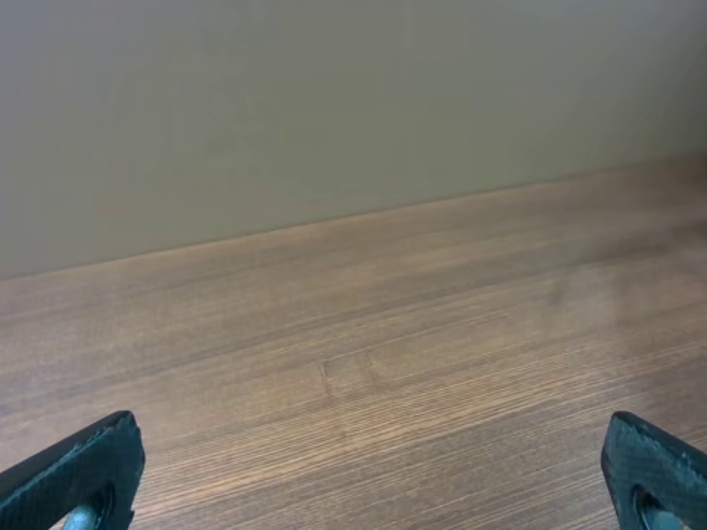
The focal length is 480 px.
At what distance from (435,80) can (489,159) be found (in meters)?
0.141

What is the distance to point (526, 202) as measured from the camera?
638 mm

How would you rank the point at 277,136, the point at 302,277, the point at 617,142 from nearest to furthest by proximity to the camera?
the point at 302,277 → the point at 277,136 → the point at 617,142

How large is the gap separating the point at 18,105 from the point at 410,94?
1.348 feet

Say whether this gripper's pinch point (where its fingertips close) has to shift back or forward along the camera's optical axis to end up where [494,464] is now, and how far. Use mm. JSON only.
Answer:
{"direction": "forward", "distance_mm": 194}

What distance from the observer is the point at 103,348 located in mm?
432

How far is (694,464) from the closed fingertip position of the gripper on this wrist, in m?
0.054

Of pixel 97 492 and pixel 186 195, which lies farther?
pixel 186 195

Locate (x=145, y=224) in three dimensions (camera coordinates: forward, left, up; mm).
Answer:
(575, 245, 48)

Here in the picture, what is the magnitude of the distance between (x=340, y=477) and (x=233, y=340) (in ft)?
0.581

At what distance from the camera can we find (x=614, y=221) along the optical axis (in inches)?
22.34

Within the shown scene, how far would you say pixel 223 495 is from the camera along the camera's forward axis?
0.290m

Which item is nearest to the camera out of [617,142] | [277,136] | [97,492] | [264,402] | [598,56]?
[97,492]

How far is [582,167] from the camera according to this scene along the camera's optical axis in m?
0.699

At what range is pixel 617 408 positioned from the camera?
317mm

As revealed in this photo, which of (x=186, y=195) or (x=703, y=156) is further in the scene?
(x=703, y=156)

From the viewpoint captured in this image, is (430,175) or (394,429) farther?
(430,175)

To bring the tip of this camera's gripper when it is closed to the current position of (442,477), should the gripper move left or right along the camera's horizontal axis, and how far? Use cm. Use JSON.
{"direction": "right", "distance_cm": 5.0}

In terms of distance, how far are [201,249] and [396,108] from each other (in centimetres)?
29.4

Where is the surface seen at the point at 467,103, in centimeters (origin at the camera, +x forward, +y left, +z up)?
(60.2, -14.6, 20.5)

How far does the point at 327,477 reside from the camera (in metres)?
0.293

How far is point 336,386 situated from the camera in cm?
36.3

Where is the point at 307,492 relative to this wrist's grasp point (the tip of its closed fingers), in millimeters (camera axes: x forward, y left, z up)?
(191, 32, -102)

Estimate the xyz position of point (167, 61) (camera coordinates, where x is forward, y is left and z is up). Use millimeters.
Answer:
(494, 189, 207)

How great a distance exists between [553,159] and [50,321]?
2.141ft

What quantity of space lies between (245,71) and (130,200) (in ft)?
0.645

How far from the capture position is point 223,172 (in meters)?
0.568
